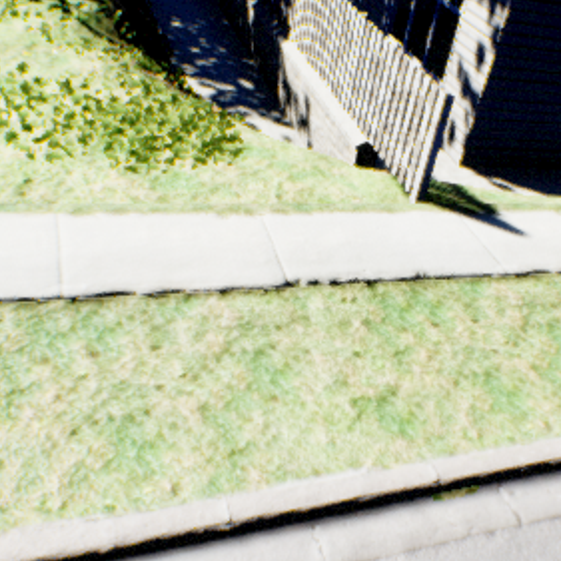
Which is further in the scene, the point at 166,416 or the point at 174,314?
the point at 174,314

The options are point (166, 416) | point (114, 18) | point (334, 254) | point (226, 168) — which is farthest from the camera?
point (114, 18)

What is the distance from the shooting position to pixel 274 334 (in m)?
4.94

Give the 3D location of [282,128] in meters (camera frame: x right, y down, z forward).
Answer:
(0.10, -2.47, 10.79)

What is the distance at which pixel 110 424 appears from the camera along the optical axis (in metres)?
4.08

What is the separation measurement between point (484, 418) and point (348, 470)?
118 cm

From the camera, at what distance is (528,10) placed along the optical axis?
9.24 m

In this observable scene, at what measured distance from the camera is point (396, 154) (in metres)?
7.47

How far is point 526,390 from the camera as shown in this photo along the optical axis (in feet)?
15.6

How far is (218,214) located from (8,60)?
4408mm

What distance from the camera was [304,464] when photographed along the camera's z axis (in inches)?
156

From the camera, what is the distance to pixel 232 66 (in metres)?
12.8

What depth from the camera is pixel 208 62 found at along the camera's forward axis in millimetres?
12759

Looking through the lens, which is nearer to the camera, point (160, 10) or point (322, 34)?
point (322, 34)

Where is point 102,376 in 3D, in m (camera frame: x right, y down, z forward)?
(-1.15, 0.65, 4.39)

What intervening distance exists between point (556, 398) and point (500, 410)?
1.79ft

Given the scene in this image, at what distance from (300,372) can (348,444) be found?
711 millimetres

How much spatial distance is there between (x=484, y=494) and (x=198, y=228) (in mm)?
3418

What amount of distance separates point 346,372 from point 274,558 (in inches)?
59.9

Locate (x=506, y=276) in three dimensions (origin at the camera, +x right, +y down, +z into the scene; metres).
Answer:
(2.23, -0.03, 6.03)

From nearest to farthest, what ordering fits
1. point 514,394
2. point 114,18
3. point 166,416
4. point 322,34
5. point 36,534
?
point 36,534 → point 166,416 → point 514,394 → point 322,34 → point 114,18

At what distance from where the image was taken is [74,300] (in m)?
4.98

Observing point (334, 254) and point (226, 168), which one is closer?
point (334, 254)
